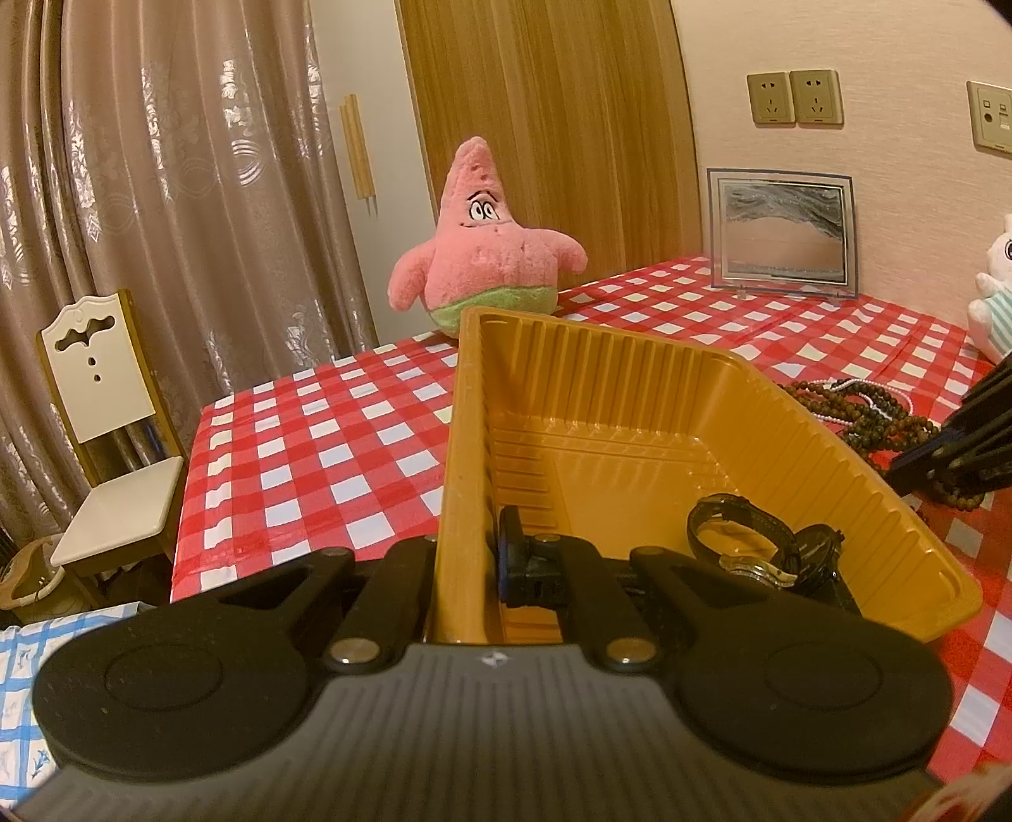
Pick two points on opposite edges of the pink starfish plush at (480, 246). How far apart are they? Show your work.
Actual size ≈ 16.8 cm
Opposite edges: (436, 223), (558, 288)
Apparent size = √((558 - 436)² + (288 - 223)²) = 138 px
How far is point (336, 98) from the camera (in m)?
0.933
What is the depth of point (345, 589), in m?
0.082
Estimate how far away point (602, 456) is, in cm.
28.3
